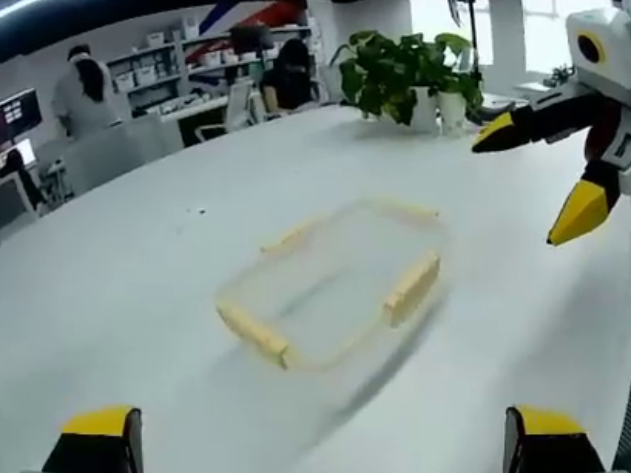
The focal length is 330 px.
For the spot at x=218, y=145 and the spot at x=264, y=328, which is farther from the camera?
spot at x=218, y=145
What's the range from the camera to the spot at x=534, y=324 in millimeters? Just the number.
225
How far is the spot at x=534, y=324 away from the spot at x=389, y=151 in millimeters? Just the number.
511
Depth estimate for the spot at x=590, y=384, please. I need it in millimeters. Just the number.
160
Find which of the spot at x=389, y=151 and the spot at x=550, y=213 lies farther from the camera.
spot at x=389, y=151
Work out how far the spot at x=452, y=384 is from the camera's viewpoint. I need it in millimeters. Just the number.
197
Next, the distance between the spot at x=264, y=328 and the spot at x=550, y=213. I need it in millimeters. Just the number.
420
